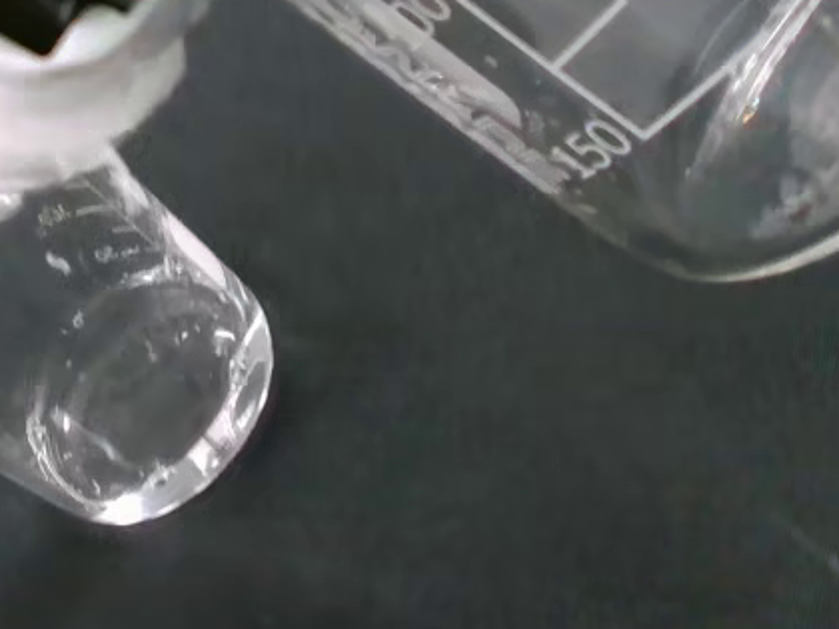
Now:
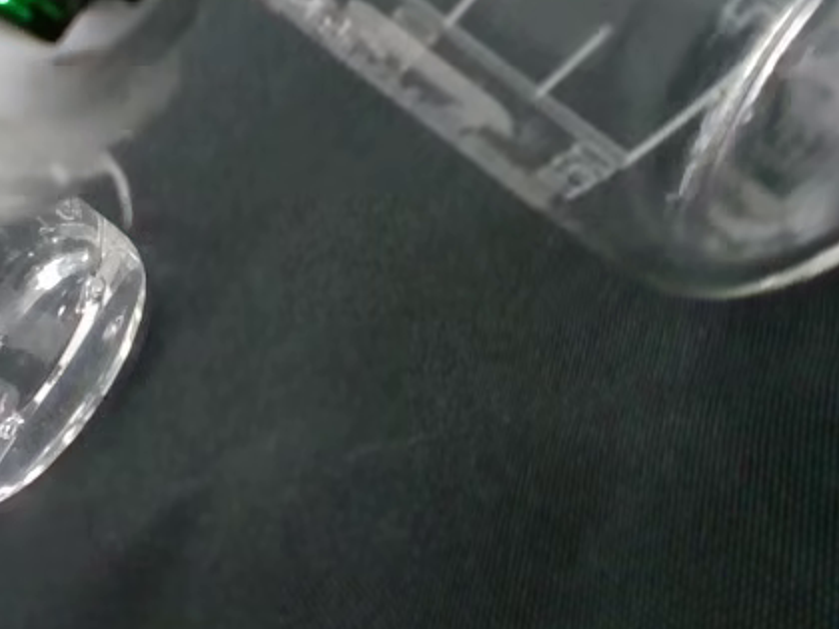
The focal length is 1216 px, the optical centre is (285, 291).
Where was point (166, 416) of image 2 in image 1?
[305, 507]
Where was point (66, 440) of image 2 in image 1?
[198, 489]
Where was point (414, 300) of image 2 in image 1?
[556, 496]
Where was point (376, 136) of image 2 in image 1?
[515, 296]
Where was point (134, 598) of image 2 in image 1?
out of view
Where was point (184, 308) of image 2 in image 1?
[315, 395]
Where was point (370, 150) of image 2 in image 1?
[508, 309]
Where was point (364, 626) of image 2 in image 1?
out of view
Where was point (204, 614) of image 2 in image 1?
out of view
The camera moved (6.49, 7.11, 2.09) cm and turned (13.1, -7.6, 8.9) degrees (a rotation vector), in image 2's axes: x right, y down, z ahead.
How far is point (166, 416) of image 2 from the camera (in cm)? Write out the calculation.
Match in image 1: (305, 507)
Lens distortion: small
With the camera's turn undone = (305, 507) rotated by (-13.1, 7.6, -8.9) degrees = (534, 796)
Parallax in y = 796 - 416 = 380 px
Pixels from centre = 796 - 291 = 505 px
Depth = (focal length × move down - pixels from centre × move ahead) / parallax = (1216 × 7.11 - 505 × 2.09) / 380 = (8645.76 - 1055.45) / 380 = 7590.31 / 380 = 20.0 cm
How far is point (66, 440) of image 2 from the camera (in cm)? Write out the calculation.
Match in image 1: (198, 489)
Lens distortion: small
With the camera's turn undone = (198, 489) rotated by (-13.1, 7.6, -8.9) degrees = (416, 790)
Parallax in x = 416 - 66 = 350 px
Pixels from centre = 416 - 285 = 131 px
Depth = (focal length × move right - pixels from centre × move ahead) / parallax = (1216 × 6.49 - 131 × 2.09) / 350 = (7891.84 - 273.79) / 350 = 7618.05 / 350 = 21.8 cm
